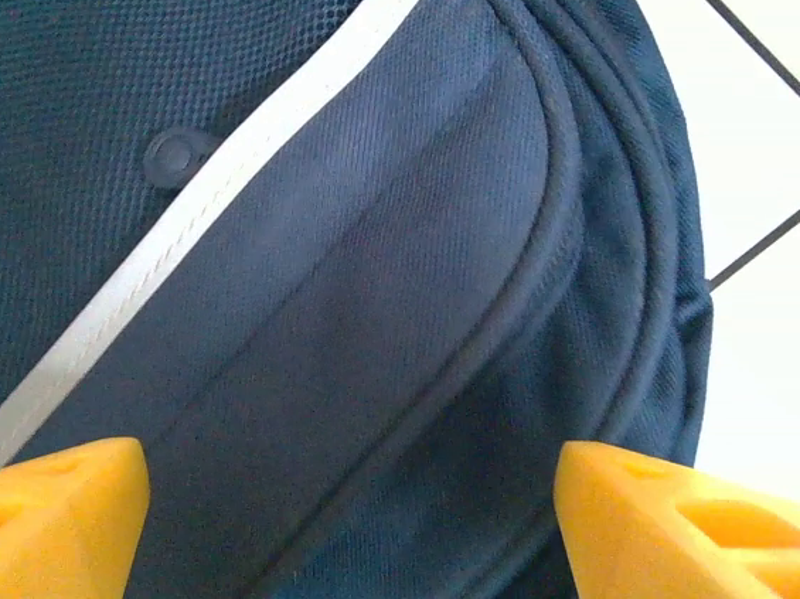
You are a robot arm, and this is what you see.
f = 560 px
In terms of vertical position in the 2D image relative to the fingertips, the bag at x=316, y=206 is further up.
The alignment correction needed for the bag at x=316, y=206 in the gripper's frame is 0.7 cm to the left and 3.5 cm up.
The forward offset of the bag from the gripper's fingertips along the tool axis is 3.1 cm.
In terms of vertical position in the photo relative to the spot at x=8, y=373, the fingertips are further down.
